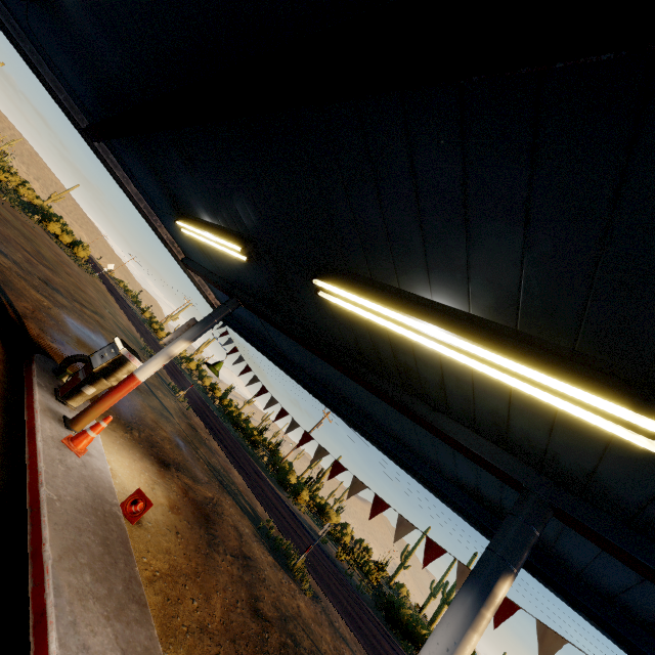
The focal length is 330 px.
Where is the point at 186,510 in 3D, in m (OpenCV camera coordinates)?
(-3.39, 4.41, 7.90)

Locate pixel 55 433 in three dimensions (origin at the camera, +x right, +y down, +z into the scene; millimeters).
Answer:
(-4550, 1774, 5484)

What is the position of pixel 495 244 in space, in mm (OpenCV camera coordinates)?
(954, -473, 1856)

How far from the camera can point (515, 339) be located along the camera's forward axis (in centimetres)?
220

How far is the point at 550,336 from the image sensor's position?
2.00 meters

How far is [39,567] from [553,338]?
208 inches

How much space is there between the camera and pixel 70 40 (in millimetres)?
4746

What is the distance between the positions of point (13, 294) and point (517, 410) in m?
13.0

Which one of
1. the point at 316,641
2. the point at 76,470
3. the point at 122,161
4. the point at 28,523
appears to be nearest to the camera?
the point at 28,523

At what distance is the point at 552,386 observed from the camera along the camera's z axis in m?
1.97

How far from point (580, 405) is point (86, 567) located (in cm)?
532

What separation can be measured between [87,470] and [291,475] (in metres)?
28.3

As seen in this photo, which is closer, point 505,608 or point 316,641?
point 505,608

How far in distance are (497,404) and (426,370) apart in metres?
0.77

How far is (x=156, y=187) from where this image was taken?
686 cm

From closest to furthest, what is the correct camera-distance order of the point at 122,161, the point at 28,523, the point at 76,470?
the point at 28,523, the point at 76,470, the point at 122,161

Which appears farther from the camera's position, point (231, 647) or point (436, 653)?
point (231, 647)

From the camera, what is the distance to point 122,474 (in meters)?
6.76

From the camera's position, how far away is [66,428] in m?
5.88

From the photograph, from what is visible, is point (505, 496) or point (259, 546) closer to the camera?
point (505, 496)

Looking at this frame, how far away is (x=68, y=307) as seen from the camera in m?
14.5

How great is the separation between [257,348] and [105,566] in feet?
19.4

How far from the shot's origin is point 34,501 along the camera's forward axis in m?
4.12
